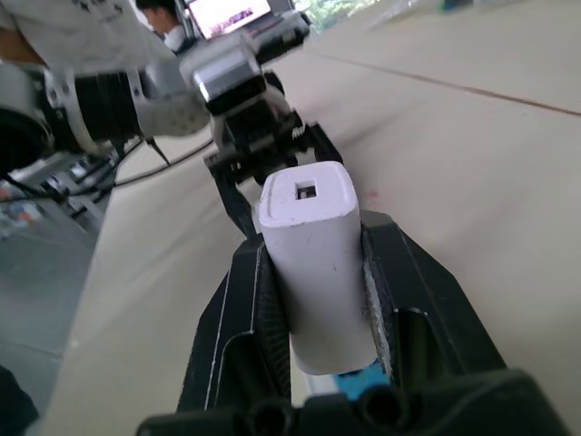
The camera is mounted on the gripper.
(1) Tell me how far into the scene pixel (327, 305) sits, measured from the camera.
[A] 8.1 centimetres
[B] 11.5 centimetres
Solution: [A]
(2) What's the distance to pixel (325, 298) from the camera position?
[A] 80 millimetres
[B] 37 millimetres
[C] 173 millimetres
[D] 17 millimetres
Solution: [A]
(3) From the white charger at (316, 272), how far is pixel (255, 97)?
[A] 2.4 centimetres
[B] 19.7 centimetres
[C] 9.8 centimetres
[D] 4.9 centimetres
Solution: [B]
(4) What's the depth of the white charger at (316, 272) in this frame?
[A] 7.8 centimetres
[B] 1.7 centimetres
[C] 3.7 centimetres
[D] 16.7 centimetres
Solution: [A]
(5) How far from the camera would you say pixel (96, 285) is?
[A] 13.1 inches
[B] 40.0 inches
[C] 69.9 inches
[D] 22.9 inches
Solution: [A]
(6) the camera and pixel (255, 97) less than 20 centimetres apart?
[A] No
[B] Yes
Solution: [A]
